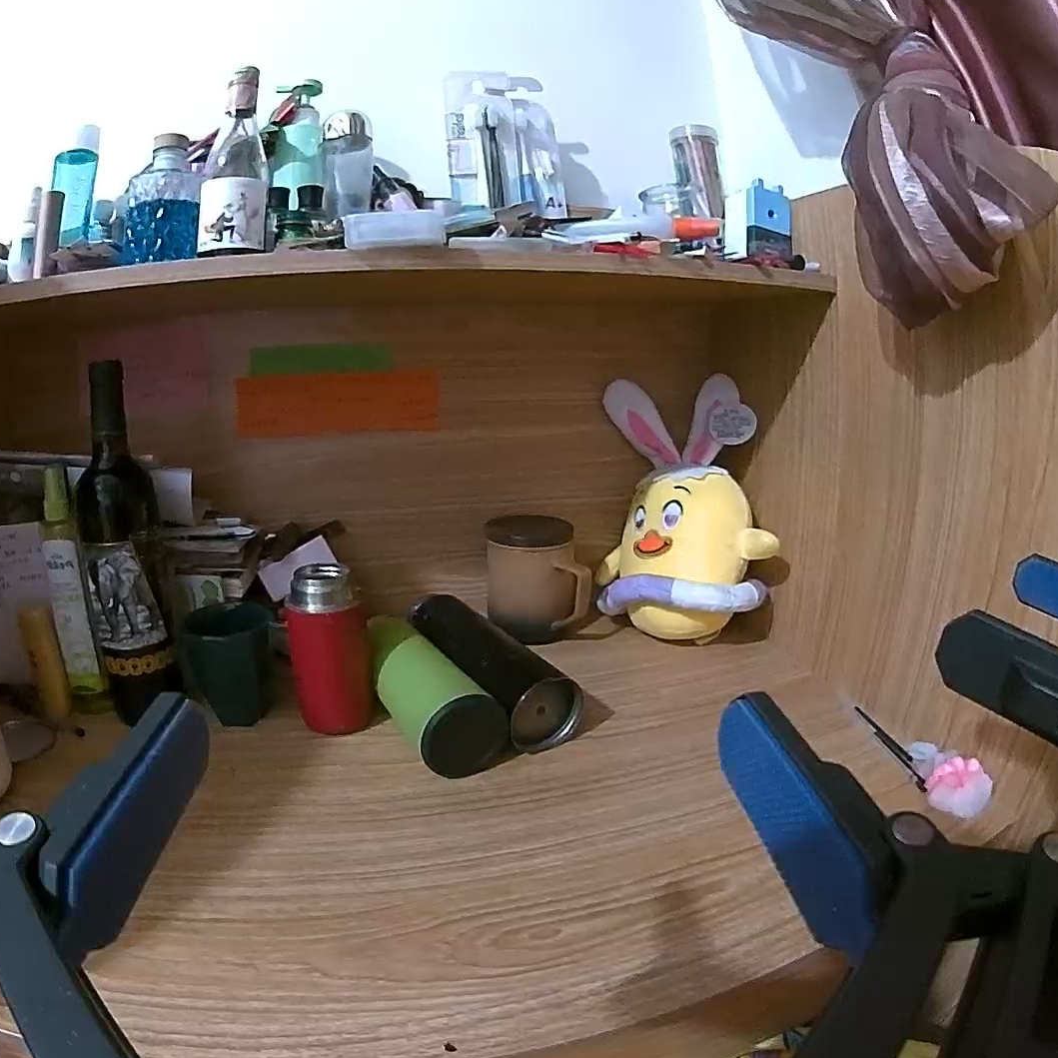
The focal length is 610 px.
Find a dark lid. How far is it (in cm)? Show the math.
Pixel: (517, 529)
Edges: (486, 531), (573, 531)
Apparent span = 573 − 486 = 87 px
Physical span ≈ 8.8 cm
Depth = focal length × physical span ÷ apparent span = 610 × 8.8 ÷ 87 = 61.7 cm
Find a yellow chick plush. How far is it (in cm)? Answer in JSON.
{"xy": [677, 565], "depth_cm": 56.2}
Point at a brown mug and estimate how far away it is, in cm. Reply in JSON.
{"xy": [539, 592], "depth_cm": 59.8}
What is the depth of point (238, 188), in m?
0.375
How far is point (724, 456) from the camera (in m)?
0.657
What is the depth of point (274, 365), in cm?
58.8
